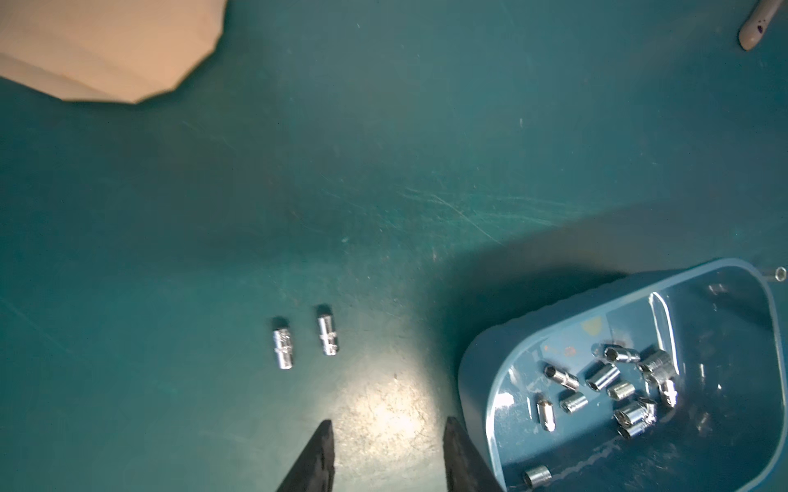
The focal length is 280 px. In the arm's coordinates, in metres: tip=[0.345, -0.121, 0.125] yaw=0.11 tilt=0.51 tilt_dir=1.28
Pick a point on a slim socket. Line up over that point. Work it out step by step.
Slim socket: at (622, 390)
Spot straight below the gripper: (359, 329)
Gap right in the image ≈ 0.233 m
Gap up in the image ≈ -0.063 m
Image right, in the arm's axes = (cos(yaw), sin(yaw)) = (cos(0.11), sin(0.11)) = (0.994, 0.110)
Image up, in the arm's axes = (-sin(yaw), cos(yaw)) = (-0.110, 0.994)
Move = gap right × image right + gap up × image up = 0.233 × (0.994, 0.110) + (-0.063) × (-0.110, 0.994) = (0.239, -0.037) m
New position = tip + move = (0.345, -0.121) + (0.239, -0.037) = (0.584, -0.158) m
Distance to move = √(0.239² + (-0.037)²) = 0.242 m
Lined up to begin with (within 0.02 m)? 0.242 ≥ 0.02, so no
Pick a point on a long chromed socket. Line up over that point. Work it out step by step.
Long chromed socket: at (567, 380)
Spot straight below the gripper: (359, 329)
Gap right in the image ≈ 0.176 m
Gap up in the image ≈ -0.050 m
Image right, in the arm's axes = (cos(yaw), sin(yaw)) = (cos(0.11), sin(0.11)) = (0.994, 0.110)
Image up, in the arm's axes = (-sin(yaw), cos(yaw)) = (-0.110, 0.994)
Move = gap right × image right + gap up × image up = 0.176 × (0.994, 0.110) + (-0.050) × (-0.110, 0.994) = (0.180, -0.030) m
New position = tip + move = (0.345, -0.121) + (0.180, -0.030) = (0.525, -0.151) m
Distance to move = √(0.180² + (-0.030)²) = 0.182 m
Lined up to begin with (within 0.02 m)? 0.182 ≥ 0.02, so no
